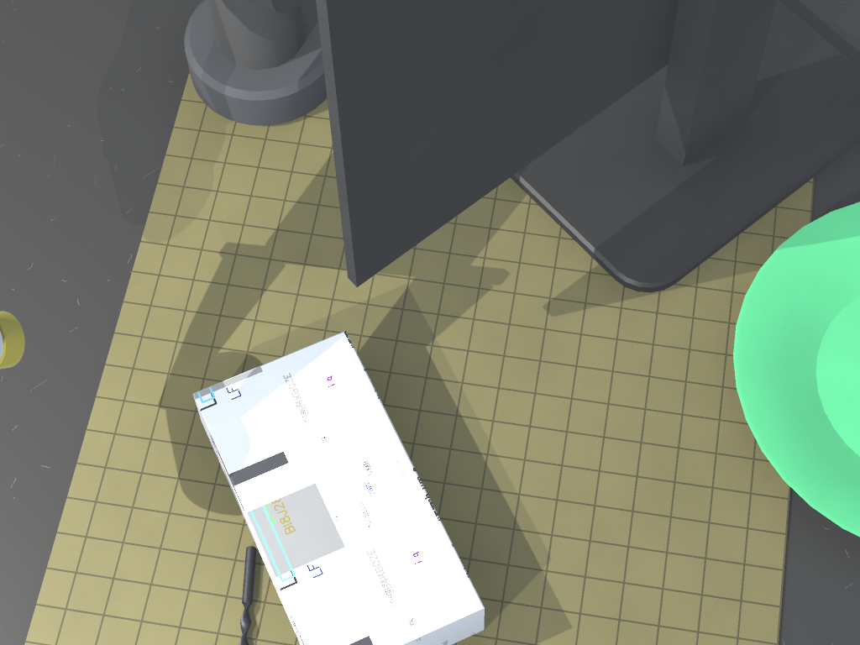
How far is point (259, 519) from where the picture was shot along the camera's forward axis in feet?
3.098

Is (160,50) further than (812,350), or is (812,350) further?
(160,50)

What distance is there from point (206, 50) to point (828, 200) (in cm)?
39.6

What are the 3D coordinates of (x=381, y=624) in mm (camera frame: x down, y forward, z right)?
(157, 915, -25)

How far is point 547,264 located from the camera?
1.060m

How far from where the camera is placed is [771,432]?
3.233 feet

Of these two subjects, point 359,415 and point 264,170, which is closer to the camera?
point 359,415

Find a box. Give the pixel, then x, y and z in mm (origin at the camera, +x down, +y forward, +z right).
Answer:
(338, 503), at (98, 948, -50)

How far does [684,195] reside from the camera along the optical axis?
1070 millimetres

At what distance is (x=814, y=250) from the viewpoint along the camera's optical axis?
3.421 feet

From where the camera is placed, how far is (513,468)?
0.997 meters

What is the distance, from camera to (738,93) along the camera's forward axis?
1.057m

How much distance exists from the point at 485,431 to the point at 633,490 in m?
0.091

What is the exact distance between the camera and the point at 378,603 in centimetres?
92.1

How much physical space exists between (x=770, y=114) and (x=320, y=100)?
0.282m

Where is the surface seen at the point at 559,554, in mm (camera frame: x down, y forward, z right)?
(128, 972, 72)

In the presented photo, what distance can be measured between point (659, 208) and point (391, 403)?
0.671 feet

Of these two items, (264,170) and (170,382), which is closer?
(170,382)
